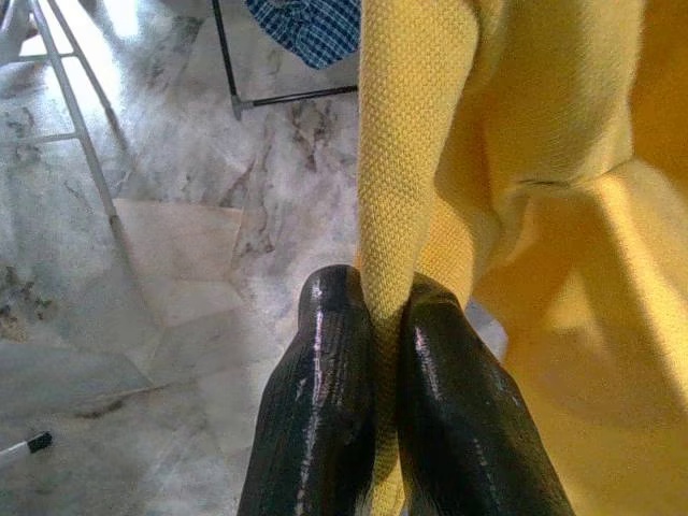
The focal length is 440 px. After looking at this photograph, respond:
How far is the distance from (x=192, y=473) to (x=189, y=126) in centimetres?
77.4

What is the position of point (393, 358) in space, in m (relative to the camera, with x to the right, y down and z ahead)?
(0.008, 0.017, 0.072)

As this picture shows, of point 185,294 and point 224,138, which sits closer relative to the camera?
point 185,294

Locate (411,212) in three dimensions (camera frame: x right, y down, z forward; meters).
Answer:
(0.010, -0.007, 0.068)

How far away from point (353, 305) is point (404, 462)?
1.02 inches

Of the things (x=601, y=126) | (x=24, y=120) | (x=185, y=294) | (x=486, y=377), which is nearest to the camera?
(x=486, y=377)

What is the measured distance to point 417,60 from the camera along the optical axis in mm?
63

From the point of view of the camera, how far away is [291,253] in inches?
34.86

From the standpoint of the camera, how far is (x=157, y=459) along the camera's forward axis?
670 mm

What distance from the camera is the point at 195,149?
1010 millimetres

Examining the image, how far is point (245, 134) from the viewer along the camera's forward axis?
1.053 meters

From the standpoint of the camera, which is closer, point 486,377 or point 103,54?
point 486,377

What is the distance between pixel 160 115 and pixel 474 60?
3.741 ft

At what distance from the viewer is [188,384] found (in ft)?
2.430

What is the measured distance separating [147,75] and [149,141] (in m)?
0.261

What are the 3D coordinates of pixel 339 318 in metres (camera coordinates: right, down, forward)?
(-0.001, 0.010, 0.067)

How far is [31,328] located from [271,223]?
47.4 centimetres

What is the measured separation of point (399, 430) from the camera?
0.071m

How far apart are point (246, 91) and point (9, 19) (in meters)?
0.559

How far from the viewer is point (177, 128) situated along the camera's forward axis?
41.14 inches

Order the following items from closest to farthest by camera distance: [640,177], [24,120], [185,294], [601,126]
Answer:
[601,126] < [640,177] < [185,294] < [24,120]

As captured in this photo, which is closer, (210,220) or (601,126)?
(601,126)

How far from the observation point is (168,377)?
0.743 m
